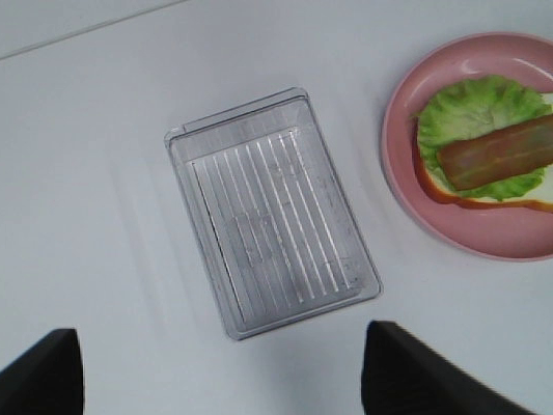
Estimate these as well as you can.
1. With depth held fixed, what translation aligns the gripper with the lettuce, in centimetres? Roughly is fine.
23 cm right, then 1 cm up
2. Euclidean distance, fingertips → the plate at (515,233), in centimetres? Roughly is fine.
42 cm
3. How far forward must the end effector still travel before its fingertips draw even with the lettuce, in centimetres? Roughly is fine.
36 cm
